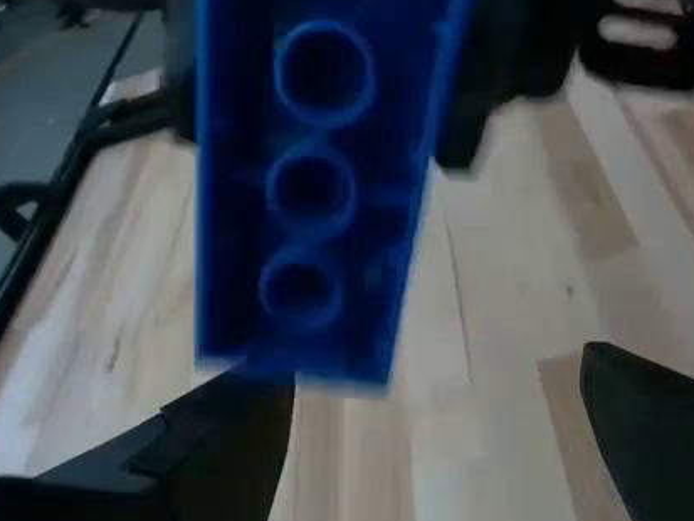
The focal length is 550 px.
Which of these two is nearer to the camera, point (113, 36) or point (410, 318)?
point (410, 318)

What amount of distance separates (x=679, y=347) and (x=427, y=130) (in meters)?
0.324

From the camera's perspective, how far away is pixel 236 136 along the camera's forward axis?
0.222 ft

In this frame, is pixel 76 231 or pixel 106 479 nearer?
pixel 106 479

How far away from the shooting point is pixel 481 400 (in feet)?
1.113

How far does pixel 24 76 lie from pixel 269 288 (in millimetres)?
4674

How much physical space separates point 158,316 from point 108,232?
0.172m

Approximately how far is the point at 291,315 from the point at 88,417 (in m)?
0.439

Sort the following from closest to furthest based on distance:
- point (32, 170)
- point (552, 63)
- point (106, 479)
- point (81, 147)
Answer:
point (106, 479) → point (552, 63) → point (81, 147) → point (32, 170)

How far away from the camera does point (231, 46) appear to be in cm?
6.5

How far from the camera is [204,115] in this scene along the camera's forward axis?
2.59 inches

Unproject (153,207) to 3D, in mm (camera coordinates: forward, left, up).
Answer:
(621, 213, 58)

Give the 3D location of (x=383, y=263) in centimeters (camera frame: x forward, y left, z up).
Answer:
(7.2, -0.5, 0.0)

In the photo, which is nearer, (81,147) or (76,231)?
(76,231)

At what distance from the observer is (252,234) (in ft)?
0.238

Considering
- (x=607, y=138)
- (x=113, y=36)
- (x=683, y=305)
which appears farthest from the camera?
(x=113, y=36)

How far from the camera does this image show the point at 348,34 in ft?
0.207

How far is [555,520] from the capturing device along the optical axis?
0.919 feet

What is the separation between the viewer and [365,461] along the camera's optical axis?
34.0 cm

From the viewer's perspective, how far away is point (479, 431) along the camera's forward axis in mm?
327

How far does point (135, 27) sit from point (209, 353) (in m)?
4.330

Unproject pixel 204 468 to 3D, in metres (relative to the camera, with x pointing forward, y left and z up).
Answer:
(0.067, 0.017, -0.026)
